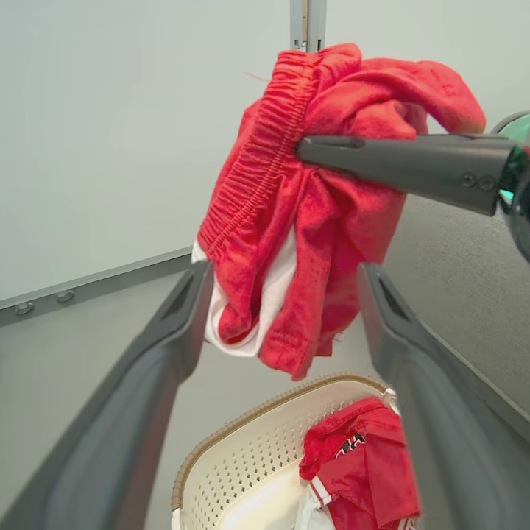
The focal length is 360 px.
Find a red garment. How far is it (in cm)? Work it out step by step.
Pixel: (334, 94)
Edges: (218, 331), (401, 61)
Apparent size = sqrt((401 - 218)^2 + (331 - 61)^2) = 326 px
Real size: about 14.9 cm
Distance from the camera = focal length * real size / apparent size = 360 * 14.9 / 326 = 16.5 cm
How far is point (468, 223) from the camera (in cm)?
49.7
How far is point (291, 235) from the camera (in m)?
0.164
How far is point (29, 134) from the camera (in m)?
0.604
